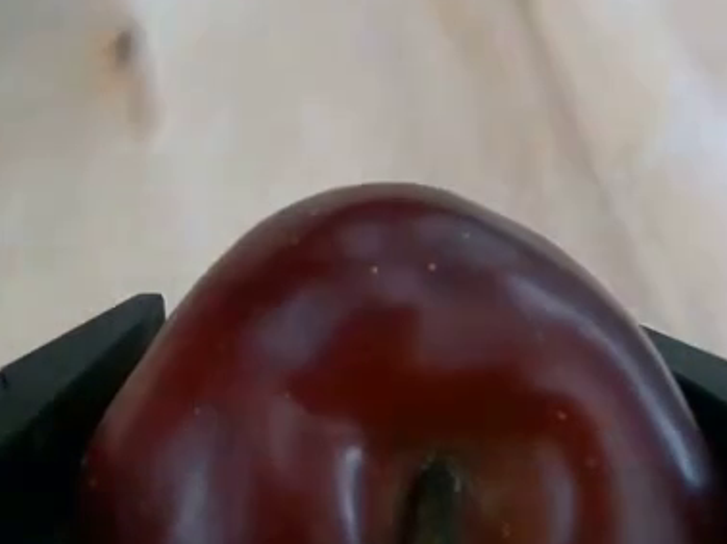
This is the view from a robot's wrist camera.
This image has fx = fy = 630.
The distance separating the dark red apple seen at x=406, y=379 from the fingertips is 4.7cm.
